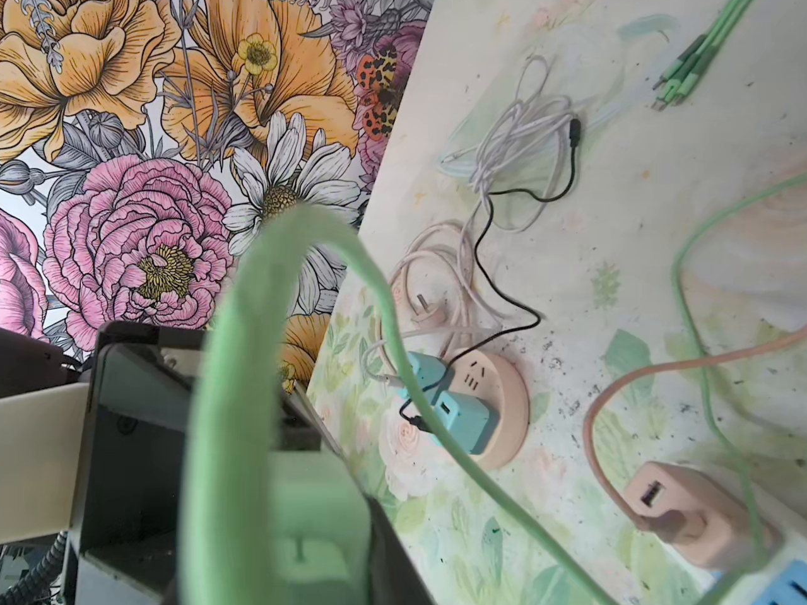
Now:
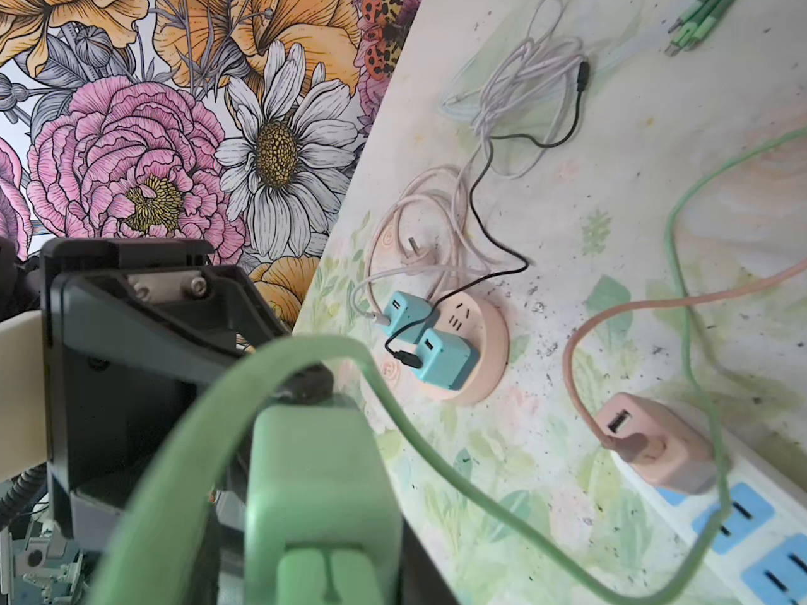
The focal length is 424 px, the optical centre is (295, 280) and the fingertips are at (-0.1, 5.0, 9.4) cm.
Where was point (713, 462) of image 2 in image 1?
[753, 528]
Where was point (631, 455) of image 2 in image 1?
[670, 535]
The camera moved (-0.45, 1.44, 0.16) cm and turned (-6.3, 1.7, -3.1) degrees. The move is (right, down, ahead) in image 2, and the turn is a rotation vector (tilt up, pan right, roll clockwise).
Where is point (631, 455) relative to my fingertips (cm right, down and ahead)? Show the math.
Same point in image 1: (670, 535)
Lens distortion: small, but non-square pixels can throw off triangulation
Depth: about 19.4 cm
Right of the camera: about 15.5 cm
Down from the camera: about 7.4 cm
From the fingertips = (right, down, depth) - fingertips = (15.5, 7.4, 19.4) - (-0.1, 5.0, 9.4) = (15.6, 2.4, 10.0) cm
Is that point where the fingertips would close? no
